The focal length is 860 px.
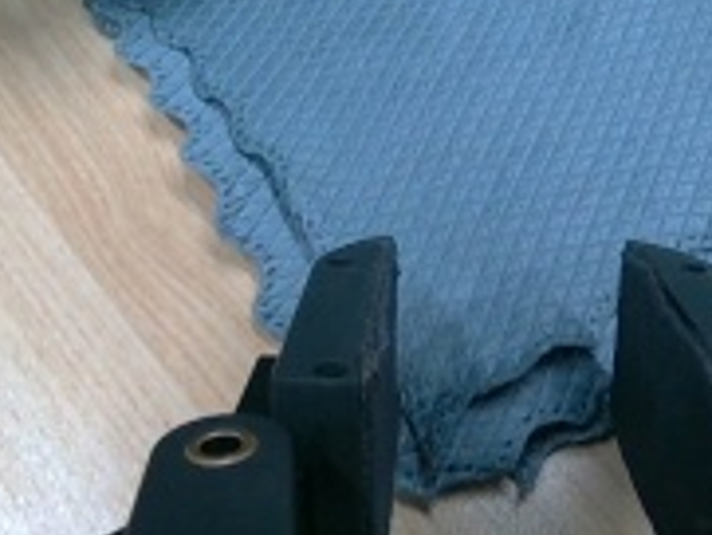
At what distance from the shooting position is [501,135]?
0.121 metres

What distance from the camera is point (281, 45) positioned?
5.47 inches

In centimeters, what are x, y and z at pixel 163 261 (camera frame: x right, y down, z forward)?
(-2.7, -0.1, 12.7)

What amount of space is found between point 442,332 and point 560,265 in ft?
0.057

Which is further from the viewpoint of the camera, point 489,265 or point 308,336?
point 489,265

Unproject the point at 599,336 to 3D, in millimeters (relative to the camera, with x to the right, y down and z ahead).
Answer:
(29, 8, 99)

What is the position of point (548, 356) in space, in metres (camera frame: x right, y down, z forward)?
(0.023, 0.010, 0.098)

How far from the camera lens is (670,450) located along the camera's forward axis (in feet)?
0.250

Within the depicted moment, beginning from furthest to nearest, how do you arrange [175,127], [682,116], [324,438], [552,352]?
[175,127]
[682,116]
[552,352]
[324,438]

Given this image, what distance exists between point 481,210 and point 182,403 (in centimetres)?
4.7

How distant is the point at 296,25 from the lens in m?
0.142

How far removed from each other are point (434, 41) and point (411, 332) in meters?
0.055

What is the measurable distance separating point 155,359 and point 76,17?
0.071m

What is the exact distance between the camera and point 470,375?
0.097 m

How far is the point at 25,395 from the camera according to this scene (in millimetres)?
117

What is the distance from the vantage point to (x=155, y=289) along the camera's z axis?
124 mm

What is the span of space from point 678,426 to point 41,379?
83 mm

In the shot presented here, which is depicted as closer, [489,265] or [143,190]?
[489,265]

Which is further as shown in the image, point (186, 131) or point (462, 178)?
point (186, 131)

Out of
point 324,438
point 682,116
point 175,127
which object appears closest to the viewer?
point 324,438

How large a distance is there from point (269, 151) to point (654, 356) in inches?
2.55

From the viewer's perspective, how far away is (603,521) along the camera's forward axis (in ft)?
0.331

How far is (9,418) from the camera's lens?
116mm
